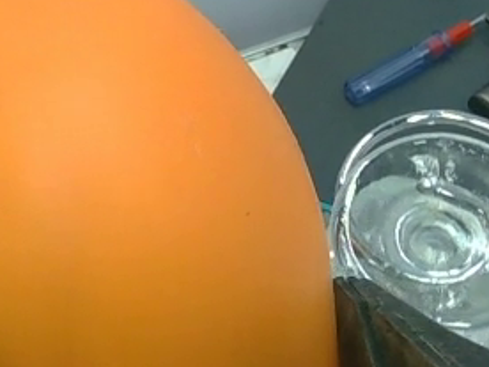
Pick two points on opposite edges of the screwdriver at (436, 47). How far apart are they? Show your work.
Real size ≈ 14.2 cm
Edges: (346, 99), (487, 19)
Size in pixels = sqrt((487 - 346)^2 + (99 - 19)^2) = 162 px
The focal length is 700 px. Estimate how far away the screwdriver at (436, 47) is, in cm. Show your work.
Depth = focal length * real size / size in pixels = 700 * 14.2 / 162 = 61.4 cm
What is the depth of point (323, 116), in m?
0.58
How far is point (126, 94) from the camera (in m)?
0.09
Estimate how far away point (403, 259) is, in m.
0.18
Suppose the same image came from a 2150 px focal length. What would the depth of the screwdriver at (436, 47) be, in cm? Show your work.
Depth = focal length * real size / size in pixels = 2150 * 14.2 / 162 = 188.5 cm
